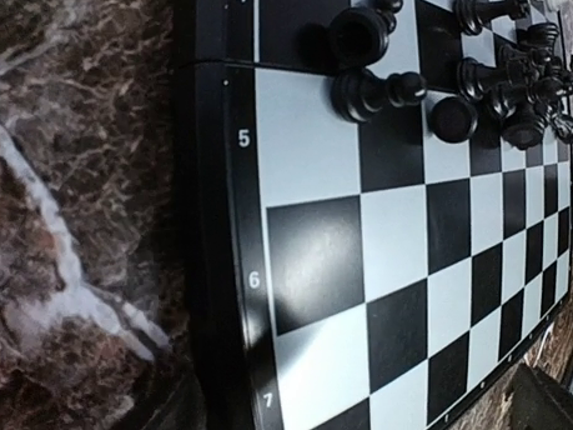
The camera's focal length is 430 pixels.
- How far is the black pawn @ column 476, row 14 displaced sideways from the gripper fingers? (Unit: centimeters)
- right 4.7 centimeters
- How much further along its pointing direction must the tool tip go to reach the level of the black pawn @ column 476, row 14? (Unit: centimeters)
- 10.3 centimeters
- In the image, to point at the board @ column 381, row 264, up or down for the end effector?
- up
- distance left right from fingers to the board @ column 381, row 264? (Unit: centimeters)
- right 0.7 centimeters
- How far in the gripper's pointing direction does the board @ column 381, row 264 lie beyond the fingertips? (Unit: centimeters)
- 3.7 centimeters
